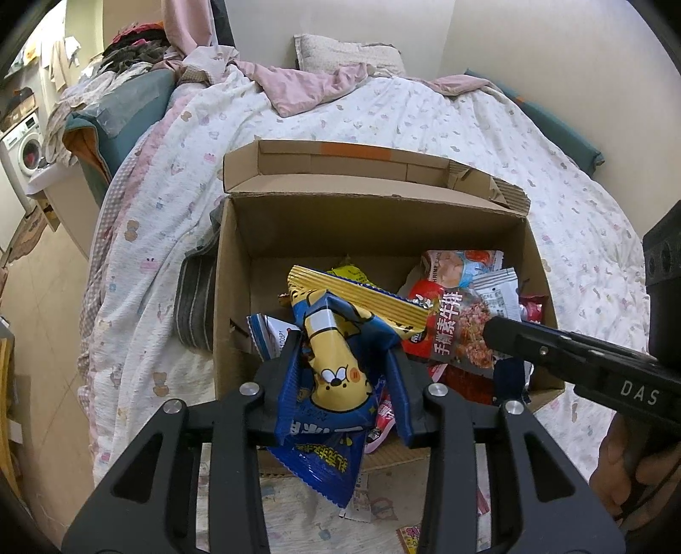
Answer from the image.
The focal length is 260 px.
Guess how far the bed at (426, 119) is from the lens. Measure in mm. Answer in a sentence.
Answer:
The bed at (426, 119) sits about 625 mm away.
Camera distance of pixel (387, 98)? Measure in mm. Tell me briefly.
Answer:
Somewhere near 657 mm.
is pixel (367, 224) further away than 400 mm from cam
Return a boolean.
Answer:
False
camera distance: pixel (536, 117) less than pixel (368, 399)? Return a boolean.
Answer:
False
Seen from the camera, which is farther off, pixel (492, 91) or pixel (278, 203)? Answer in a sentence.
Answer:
Pixel (492, 91), it's more distant.
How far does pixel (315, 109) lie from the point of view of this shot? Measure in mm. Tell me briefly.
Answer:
632 mm from the camera.
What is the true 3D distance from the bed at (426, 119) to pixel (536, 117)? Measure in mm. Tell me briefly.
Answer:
~680 mm
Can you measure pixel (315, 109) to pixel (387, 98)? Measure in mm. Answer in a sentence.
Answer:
The distance is about 225 mm.
